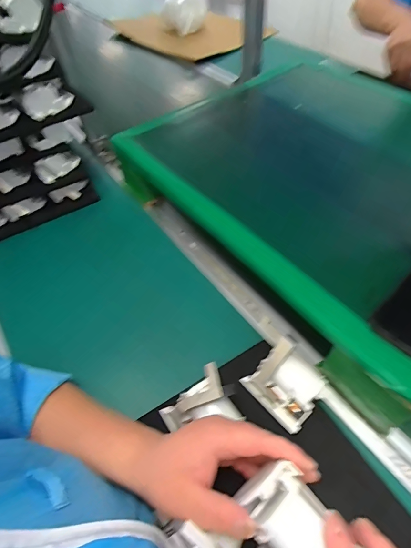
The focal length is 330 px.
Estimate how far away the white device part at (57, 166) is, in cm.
60.2
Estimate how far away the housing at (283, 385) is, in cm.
37.7
